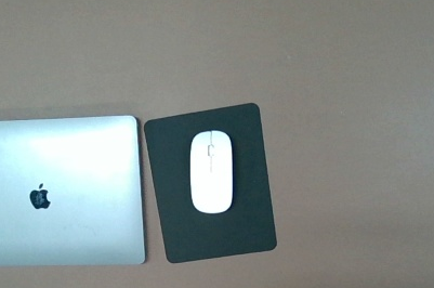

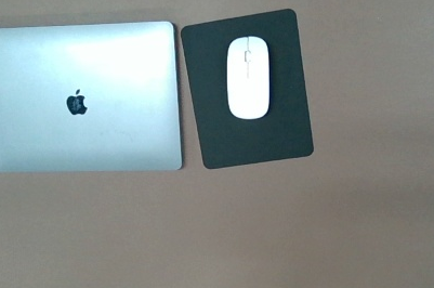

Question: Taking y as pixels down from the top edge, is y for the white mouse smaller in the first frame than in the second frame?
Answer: no

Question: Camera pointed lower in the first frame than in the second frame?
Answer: no

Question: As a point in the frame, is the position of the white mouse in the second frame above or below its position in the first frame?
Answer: above

